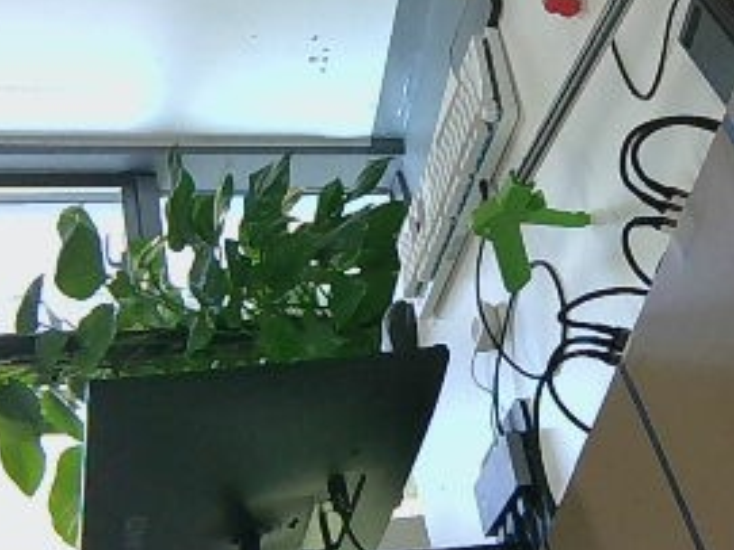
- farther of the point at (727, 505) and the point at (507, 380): the point at (507, 380)
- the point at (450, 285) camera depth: 1.59 m
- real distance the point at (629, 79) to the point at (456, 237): 0.51 m
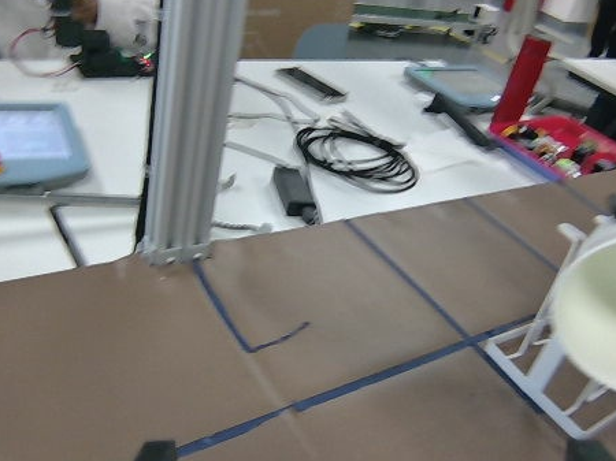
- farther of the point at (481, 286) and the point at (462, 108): the point at (462, 108)
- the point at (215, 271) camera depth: 0.61 m
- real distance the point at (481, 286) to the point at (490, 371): 0.11 m
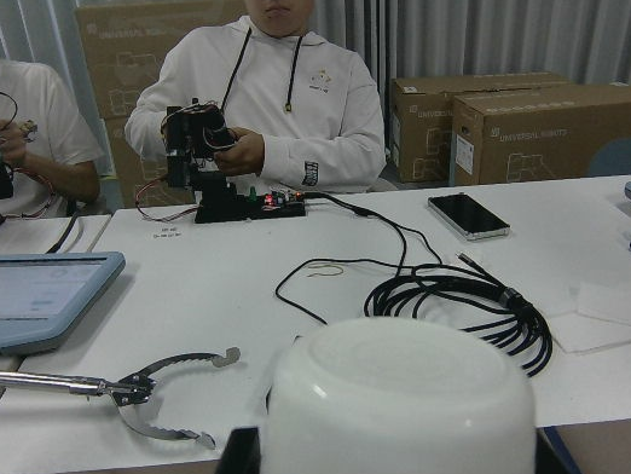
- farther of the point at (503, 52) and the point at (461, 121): the point at (503, 52)
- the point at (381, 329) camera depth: 0.14 m
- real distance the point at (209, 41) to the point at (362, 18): 1.83 m
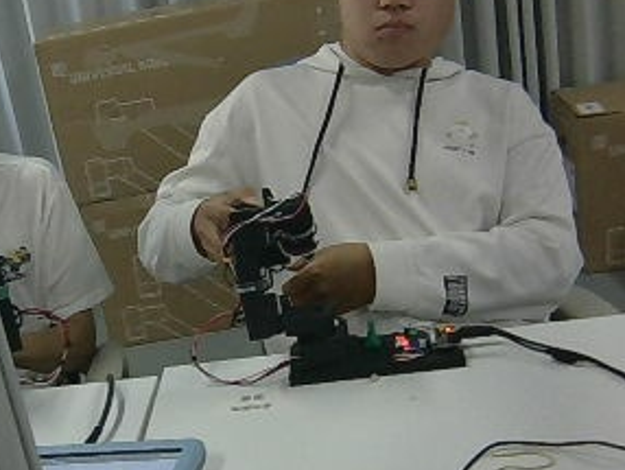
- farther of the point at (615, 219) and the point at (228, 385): the point at (615, 219)
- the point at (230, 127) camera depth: 1.57 m
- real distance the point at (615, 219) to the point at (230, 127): 1.76 m
